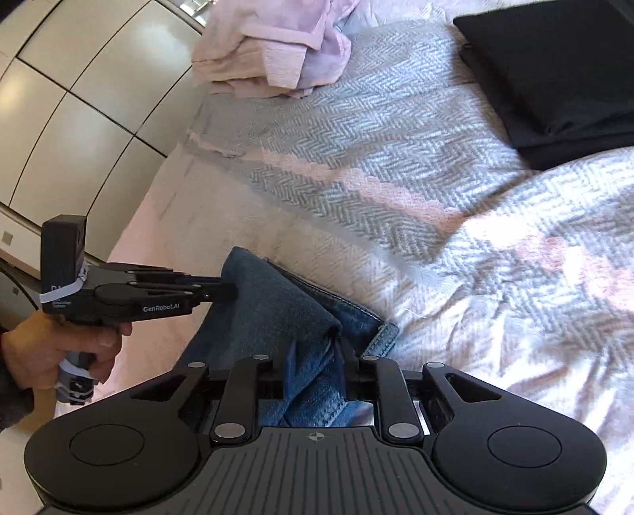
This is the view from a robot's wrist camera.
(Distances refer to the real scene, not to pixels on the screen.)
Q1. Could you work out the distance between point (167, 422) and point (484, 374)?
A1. about 16.1 centimetres

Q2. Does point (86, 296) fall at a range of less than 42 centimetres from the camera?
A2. yes

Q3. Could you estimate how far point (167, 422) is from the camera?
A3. about 5.5 centimetres

